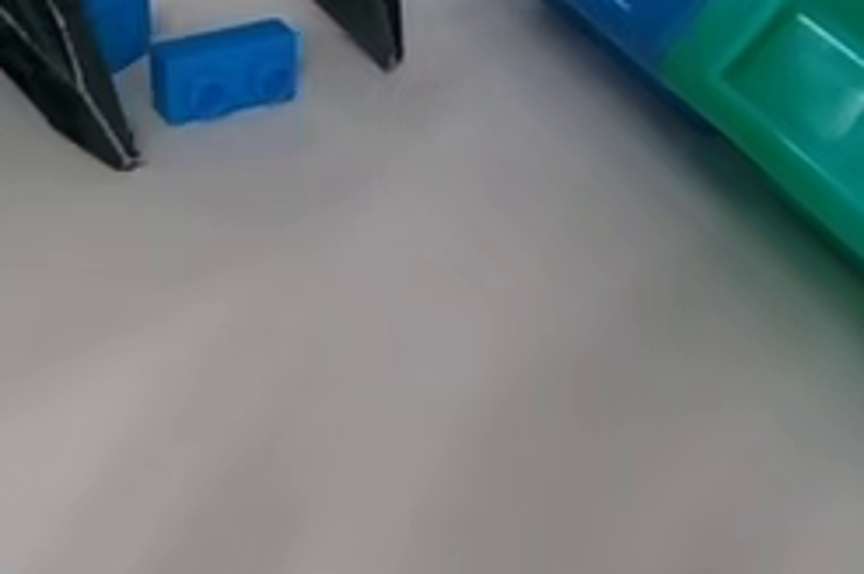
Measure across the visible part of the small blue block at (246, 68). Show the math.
Actual size ≈ 3.2 cm
Opposite edges: (155, 87), (300, 58)
Apparent size = √((300 − 155)² + (87 − 58)²) = 148 px
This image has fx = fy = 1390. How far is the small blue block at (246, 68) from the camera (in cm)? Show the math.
Depth = focal length × actual size ÷ apparent size = 1390 × 3.2 ÷ 148 = 30.1 cm
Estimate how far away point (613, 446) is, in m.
0.229
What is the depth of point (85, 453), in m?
0.221
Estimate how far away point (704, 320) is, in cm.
25.4
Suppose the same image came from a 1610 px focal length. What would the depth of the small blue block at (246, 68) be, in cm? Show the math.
Depth = focal length × actual size ÷ apparent size = 1610 × 3.2 ÷ 148 = 34.8 cm
